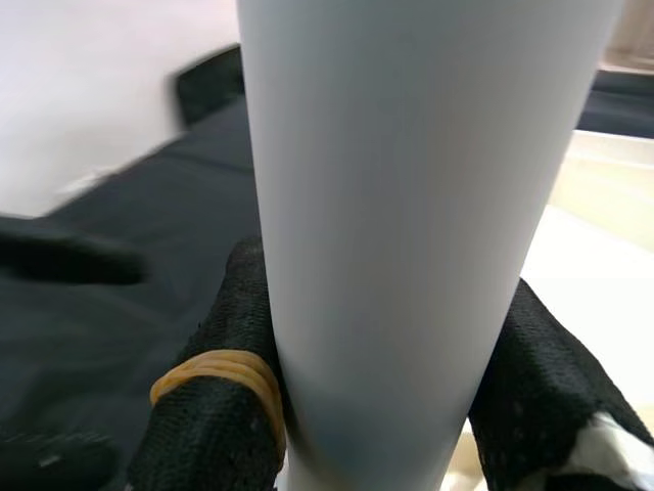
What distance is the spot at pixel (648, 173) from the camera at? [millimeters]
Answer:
274 mm from the camera.
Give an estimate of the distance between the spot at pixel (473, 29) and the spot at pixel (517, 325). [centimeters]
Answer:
My estimate is 4 cm.
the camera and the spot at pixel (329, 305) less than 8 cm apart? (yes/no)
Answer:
yes
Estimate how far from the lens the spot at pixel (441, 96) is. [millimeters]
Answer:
Depth: 44 mm.
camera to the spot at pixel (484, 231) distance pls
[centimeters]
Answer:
Maybe 5 cm.
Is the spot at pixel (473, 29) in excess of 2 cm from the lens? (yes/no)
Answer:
yes
